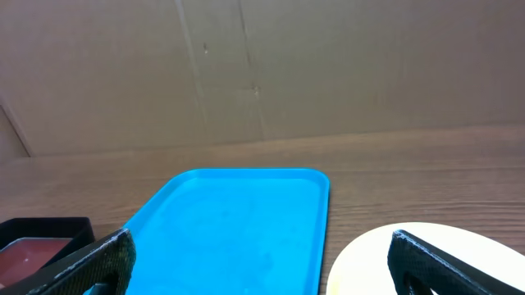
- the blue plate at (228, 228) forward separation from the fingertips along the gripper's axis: 22.6 centimeters
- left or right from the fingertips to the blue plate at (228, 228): Left
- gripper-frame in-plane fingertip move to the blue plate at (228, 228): Left: 4.7 centimeters, down: 19.3 centimeters
